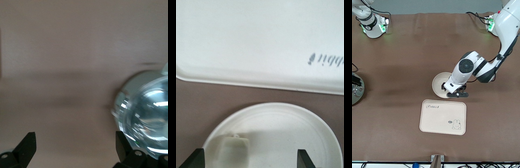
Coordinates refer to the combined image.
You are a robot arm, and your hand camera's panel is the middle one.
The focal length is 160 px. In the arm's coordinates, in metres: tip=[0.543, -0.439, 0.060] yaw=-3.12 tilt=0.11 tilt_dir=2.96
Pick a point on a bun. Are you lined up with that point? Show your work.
Bun: at (233, 162)
Spot straight below the gripper: (248, 139)
Offset right in the picture ≈ -0.022 m
Offset up in the picture ≈ -0.028 m
Picture right, in the arm's axes = (cos(yaw), sin(yaw)) = (cos(-3.12), sin(-3.12)) = (-1.000, -0.022)
Picture up, in the arm's axes = (-sin(yaw), cos(yaw)) = (0.022, -1.000)
Move = offset right · picture right + offset up · picture up = -0.022 · (-1.000, -0.022) + (-0.028) · (0.022, -1.000) = (0.021, 0.028) m
New position = tip + move = (0.543, -0.439) + (0.021, 0.028) = (0.564, -0.411) m
Distance to move = √(0.021² + 0.028²) = 0.035 m
Lined up (within 0.02 m)? 0.035 ≥ 0.02, so no
